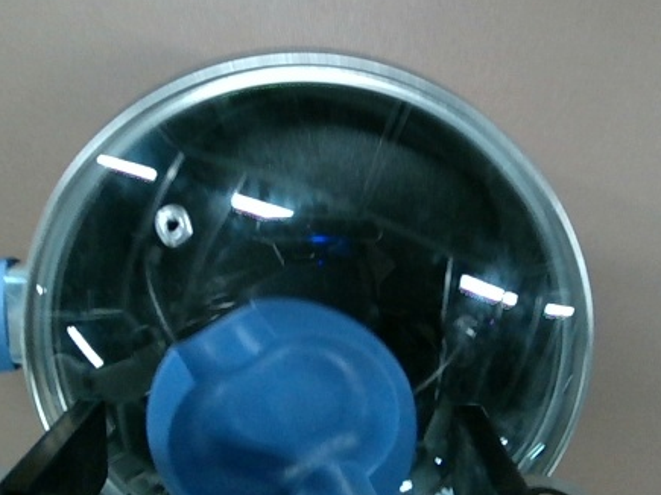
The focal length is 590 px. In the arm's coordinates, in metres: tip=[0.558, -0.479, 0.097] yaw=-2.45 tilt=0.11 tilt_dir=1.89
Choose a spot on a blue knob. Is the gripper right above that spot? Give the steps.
Blue knob: pixel (280, 431)
Going straight down, the gripper lands at: (280, 415)
Gap right in the picture ≈ 0.002 m
Gap up in the picture ≈ 0.012 m (measured parallel to the ground, though from here the point appears below the landing spot)
Picture right, in the arm's axes = (cos(yaw), sin(yaw)) = (cos(-2.45), sin(-2.45)) = (-0.770, -0.638)
Picture up, in the arm's axes = (-sin(yaw), cos(yaw)) = (0.638, -0.770)
Move = gap right × picture right + gap up × picture up = 0.002 × (-0.770, -0.638) + 0.012 × (0.638, -0.770) = (0.006, -0.011) m
New position = tip + move = (0.558, -0.479) + (0.006, -0.011) = (0.564, -0.490) m
Distance to move = √(0.006² + (-0.011)²) = 0.013 m
Lined up (within 0.02 m)? 0.013 < 0.02, so yes
